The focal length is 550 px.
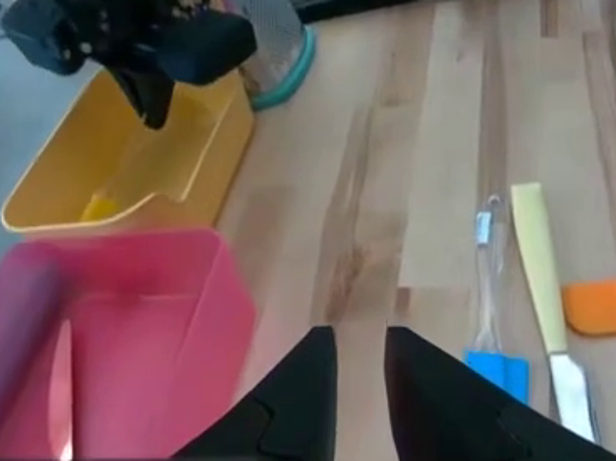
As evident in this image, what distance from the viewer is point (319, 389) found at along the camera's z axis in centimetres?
7.6

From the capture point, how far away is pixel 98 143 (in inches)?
18.89

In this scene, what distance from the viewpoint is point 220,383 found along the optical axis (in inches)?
12.18

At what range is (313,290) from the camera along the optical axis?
0.35 metres

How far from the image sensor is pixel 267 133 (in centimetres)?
47.5

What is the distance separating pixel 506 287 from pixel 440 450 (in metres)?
0.25

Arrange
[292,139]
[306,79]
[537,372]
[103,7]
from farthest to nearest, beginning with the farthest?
[306,79]
[292,139]
[103,7]
[537,372]

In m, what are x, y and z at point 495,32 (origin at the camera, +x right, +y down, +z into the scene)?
(0.154, -0.162, 0.451)

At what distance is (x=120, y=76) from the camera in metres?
0.41

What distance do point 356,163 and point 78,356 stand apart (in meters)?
0.25

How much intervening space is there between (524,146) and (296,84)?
0.713ft

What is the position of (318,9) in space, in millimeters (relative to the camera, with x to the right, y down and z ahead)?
(10, -221, 552)

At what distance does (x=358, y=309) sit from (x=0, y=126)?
303.3 cm

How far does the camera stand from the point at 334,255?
364 millimetres

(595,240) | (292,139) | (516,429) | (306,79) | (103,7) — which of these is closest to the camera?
(516,429)

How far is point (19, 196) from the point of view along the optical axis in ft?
1.33

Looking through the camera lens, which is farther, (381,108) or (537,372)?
(381,108)

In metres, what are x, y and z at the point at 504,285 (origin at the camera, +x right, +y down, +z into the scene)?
(0.111, 0.032, 0.306)

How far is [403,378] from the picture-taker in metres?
0.09

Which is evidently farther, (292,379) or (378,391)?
(378,391)

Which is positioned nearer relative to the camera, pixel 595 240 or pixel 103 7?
pixel 595 240

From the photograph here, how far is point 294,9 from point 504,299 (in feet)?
1.27

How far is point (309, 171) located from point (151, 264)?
13.9 cm
